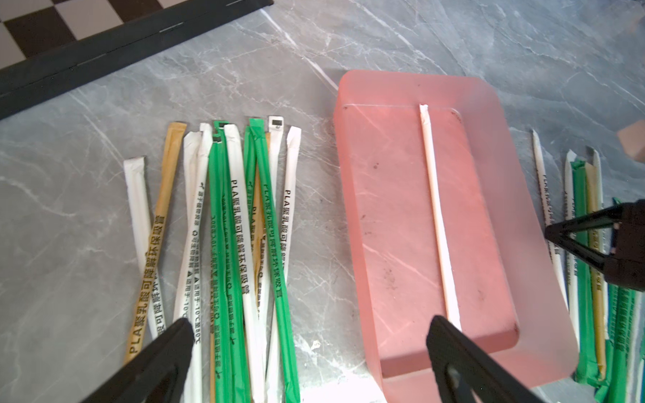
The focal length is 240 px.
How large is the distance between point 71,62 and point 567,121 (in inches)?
23.04

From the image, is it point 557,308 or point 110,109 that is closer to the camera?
point 110,109

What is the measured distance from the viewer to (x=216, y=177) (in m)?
0.211

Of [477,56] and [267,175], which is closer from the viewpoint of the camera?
[267,175]

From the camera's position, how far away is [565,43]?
408 millimetres

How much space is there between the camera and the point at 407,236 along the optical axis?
24.6cm

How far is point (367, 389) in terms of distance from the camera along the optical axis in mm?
209

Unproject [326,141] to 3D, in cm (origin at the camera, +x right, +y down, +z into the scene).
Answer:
(0.4, -6.0, 25.3)

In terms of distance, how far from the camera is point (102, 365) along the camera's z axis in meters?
0.169

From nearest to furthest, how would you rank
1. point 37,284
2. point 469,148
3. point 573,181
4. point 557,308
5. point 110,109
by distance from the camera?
point 37,284
point 110,109
point 557,308
point 469,148
point 573,181

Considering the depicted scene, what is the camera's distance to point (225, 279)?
197 millimetres

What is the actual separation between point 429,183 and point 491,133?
9.1cm

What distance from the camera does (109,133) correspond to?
20.4cm

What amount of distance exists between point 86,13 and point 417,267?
0.354 m

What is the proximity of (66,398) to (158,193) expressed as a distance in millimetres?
141

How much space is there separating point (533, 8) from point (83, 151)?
25.88 inches

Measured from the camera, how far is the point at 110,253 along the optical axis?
18.5cm

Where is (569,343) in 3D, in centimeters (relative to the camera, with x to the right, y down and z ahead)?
(21.5, 11.6, 22.3)

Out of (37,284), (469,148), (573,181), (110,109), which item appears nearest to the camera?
(37,284)

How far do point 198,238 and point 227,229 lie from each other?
2.5 centimetres

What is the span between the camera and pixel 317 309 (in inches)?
8.43

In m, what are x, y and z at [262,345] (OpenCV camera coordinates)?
(-0.048, 0.108, 0.196)
